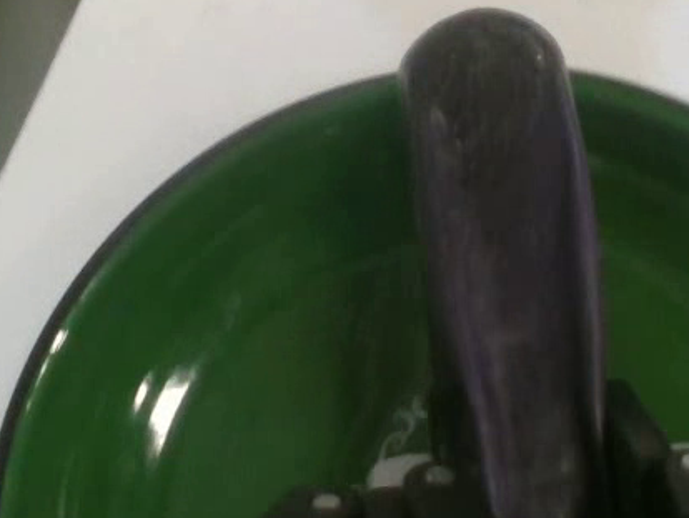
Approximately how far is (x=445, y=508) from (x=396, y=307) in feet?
0.47

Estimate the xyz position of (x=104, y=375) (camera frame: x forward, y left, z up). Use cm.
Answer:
(25.1, 6.0, -2.9)

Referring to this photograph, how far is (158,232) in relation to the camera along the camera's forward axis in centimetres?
25.7

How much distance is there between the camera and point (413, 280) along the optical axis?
0.27m

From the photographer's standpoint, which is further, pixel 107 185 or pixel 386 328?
pixel 107 185

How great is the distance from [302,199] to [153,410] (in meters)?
0.07

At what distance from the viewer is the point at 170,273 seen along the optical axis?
261mm

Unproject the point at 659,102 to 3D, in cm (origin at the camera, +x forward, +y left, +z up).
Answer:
(25.3, -7.9, 3.9)

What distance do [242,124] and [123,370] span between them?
0.09 metres

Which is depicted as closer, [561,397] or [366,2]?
[561,397]

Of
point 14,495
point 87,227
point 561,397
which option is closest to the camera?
point 561,397

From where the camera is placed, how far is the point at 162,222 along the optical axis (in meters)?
0.26

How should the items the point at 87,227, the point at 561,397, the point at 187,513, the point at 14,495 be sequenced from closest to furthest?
the point at 561,397 < the point at 14,495 < the point at 187,513 < the point at 87,227

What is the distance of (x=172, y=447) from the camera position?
0.844 feet

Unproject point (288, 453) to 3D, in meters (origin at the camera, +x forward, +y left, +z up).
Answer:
(0.256, 0.014, -0.050)

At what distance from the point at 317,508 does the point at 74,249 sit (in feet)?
0.59

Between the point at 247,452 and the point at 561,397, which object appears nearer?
the point at 561,397

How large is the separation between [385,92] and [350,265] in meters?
0.05

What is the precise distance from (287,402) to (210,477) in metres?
0.03

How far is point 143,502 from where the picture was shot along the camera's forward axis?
0.822 feet

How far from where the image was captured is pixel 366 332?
0.873 ft

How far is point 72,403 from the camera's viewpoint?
0.800ft

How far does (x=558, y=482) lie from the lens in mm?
162
